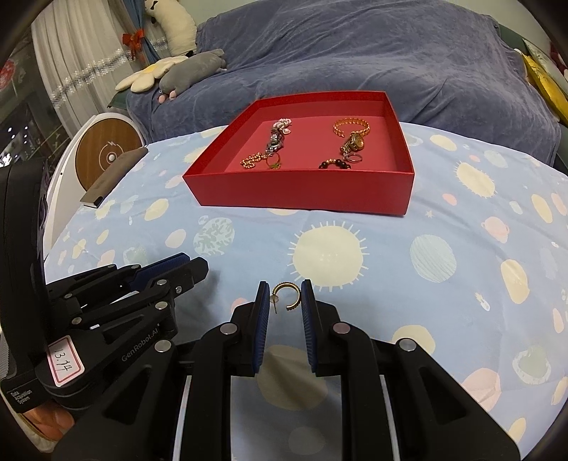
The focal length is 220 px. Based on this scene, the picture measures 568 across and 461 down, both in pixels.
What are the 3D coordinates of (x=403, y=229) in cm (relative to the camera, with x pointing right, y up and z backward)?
(11.0, 0.1, -18.0)

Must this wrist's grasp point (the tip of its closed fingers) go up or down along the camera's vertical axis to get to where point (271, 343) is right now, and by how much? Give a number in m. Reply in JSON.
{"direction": "down", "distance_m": 0.046}

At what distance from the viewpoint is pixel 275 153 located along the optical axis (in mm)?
303

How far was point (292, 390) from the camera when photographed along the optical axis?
11.9 cm

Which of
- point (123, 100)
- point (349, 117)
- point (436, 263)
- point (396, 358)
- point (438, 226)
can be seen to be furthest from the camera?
point (123, 100)

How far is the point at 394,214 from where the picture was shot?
0.613 ft

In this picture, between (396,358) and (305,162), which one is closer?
(396,358)

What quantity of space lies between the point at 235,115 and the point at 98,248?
0.754 m

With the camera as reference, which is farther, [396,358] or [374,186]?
[374,186]

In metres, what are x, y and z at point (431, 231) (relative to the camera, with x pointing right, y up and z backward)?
(0.137, -0.001, -0.171)

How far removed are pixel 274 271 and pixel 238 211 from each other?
0.298 feet

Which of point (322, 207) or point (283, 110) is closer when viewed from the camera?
point (322, 207)

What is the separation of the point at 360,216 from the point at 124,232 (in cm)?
32.9

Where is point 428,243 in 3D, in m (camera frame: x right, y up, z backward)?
(0.129, -0.011, -0.165)

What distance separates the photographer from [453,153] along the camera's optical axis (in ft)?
0.765

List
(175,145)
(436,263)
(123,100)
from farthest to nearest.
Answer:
1. (123,100)
2. (175,145)
3. (436,263)

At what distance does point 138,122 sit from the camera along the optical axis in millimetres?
940

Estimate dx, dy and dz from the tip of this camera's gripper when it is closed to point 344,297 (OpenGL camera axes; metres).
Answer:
(0.044, -0.014, -0.027)

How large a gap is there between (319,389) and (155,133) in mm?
1321

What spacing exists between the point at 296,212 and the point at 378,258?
0.093 m

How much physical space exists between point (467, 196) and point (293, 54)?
42.72 inches

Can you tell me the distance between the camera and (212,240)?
8.67 inches

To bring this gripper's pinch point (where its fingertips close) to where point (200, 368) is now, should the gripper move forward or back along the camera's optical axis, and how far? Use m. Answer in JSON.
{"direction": "back", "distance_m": 0.074}

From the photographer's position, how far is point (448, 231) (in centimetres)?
16.6

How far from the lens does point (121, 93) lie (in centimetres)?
85.2

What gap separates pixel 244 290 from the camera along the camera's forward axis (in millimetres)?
178

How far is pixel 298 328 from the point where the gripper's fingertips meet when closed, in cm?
4.1
